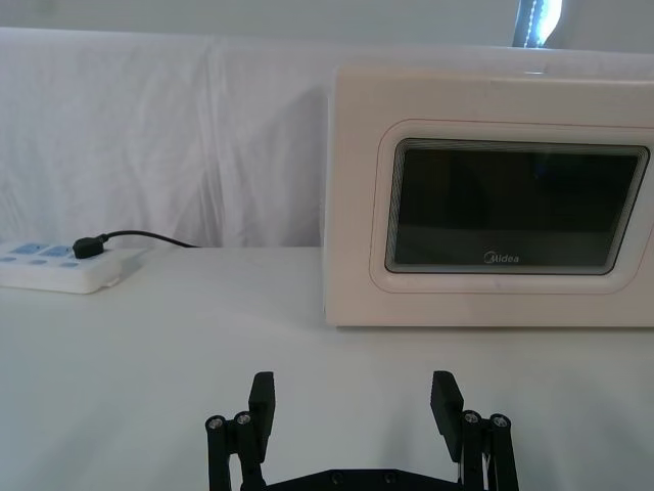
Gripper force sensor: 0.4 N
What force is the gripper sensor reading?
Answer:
The gripper force sensor reads 0.4 N.
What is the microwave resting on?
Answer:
The microwave is on the white table.
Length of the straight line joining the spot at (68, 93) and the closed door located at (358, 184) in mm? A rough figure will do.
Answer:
approx. 491 mm
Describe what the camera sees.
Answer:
A black two-fingered gripper faces a pale table holding a Midea microwave and a power strip with a black plug in it, with white fabric behind them.
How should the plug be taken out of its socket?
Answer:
Grip the plug's body firmly and pull it straight out, without tugging on the cord.
